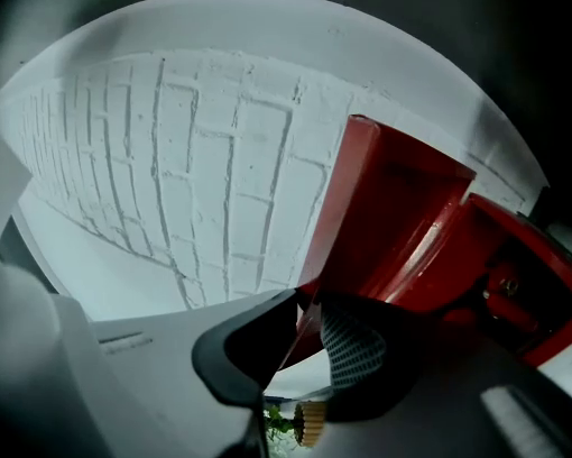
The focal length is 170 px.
[INFO] viewer distance to the white brick wall at pixel <178, 149>: 8.4 in
[INFO] 3D distance between the white brick wall at pixel <178, 149> and point <269, 82>: 6.2 in
[INFO] depth reading for point <264, 205>: 9.8 in
[INFO] camera proximity point <334, 72> vs point <256, 134>: point <334, 72>
[INFO] distance point <214, 75> to point <264, 205>: 7.2 in
